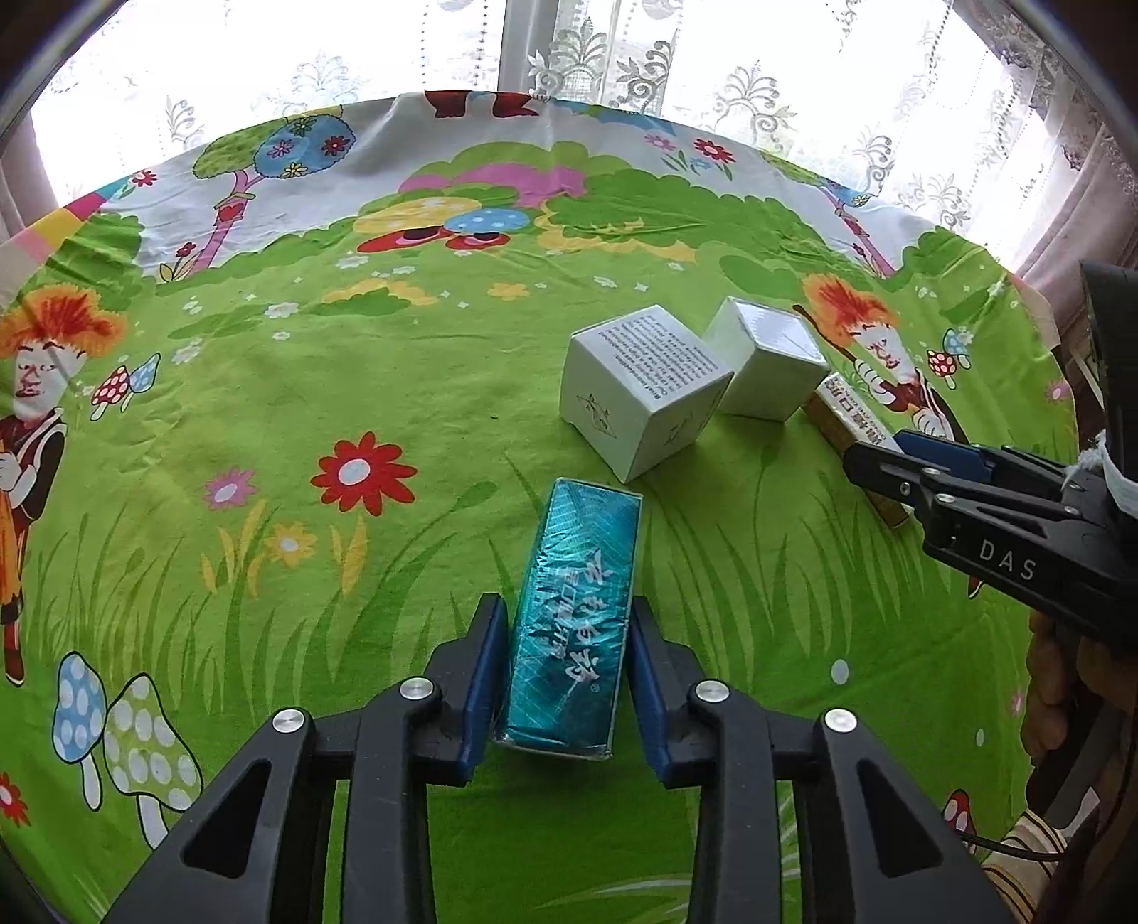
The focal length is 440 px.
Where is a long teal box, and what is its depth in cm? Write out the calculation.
Position in the image: (576, 610)
Edge pixels: (518, 609), (627, 629)
Apparent size = sqrt((627 - 518)**2 + (629 - 609)**2) = 111 px
Real size ~ 2.6 cm
Depth = focal length * real size / apparent size = 440 * 2.6 / 111 = 10.3 cm
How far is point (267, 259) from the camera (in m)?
0.214
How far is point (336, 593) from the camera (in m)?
0.123
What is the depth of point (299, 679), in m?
0.107
